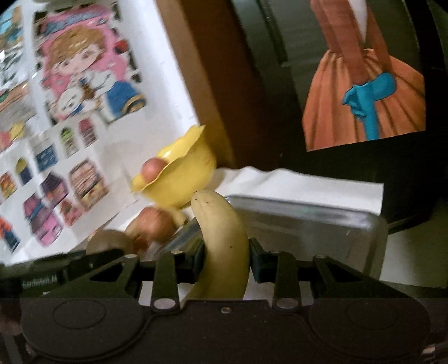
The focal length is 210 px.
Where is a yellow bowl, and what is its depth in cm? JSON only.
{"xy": [190, 158], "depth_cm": 37.3}
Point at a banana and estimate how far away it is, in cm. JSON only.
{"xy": [223, 277], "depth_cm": 10.8}
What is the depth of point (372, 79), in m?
0.514
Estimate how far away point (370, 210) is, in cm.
25.8
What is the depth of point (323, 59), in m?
0.519
